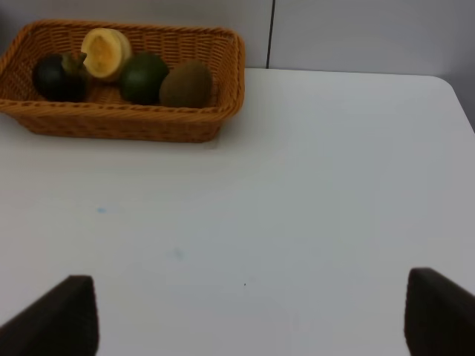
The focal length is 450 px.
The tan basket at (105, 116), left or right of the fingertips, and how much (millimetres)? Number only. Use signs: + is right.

-145

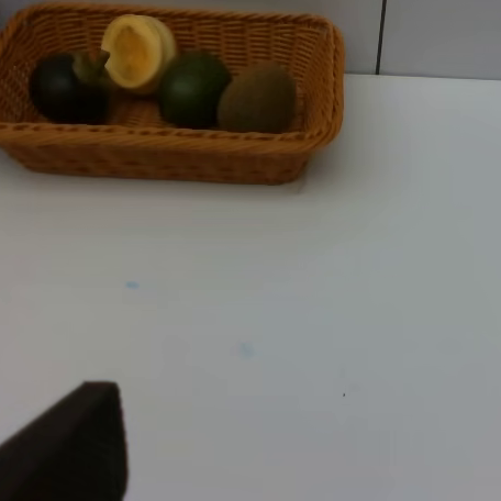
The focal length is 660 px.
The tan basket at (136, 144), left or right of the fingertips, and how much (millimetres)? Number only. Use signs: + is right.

-145

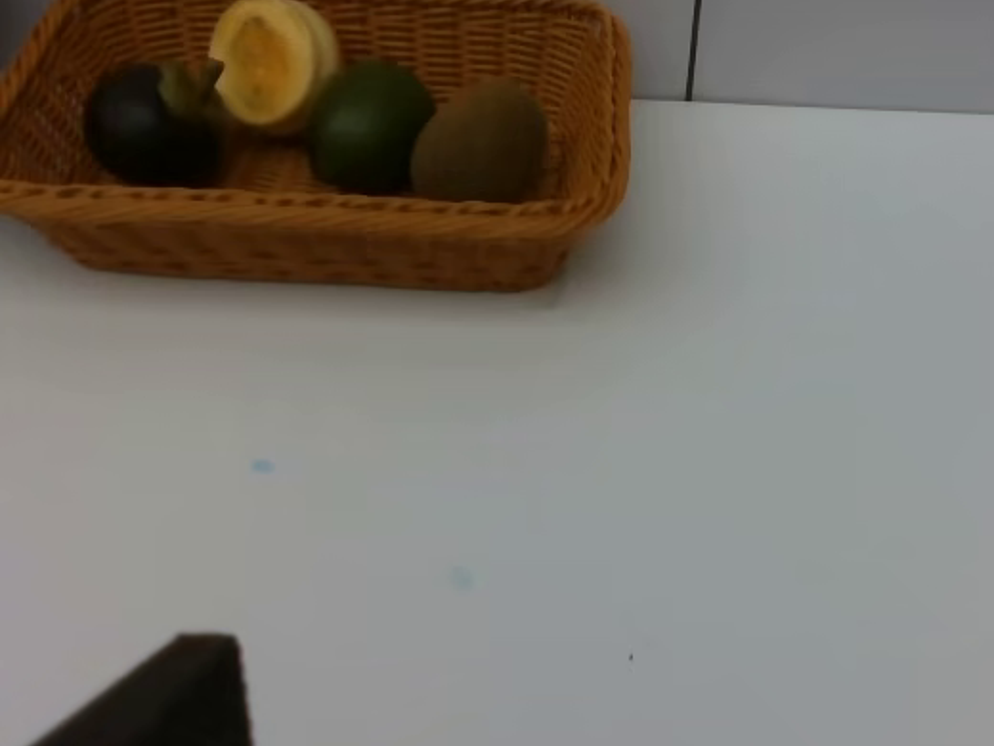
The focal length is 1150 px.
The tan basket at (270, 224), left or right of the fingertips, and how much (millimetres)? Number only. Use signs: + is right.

-145

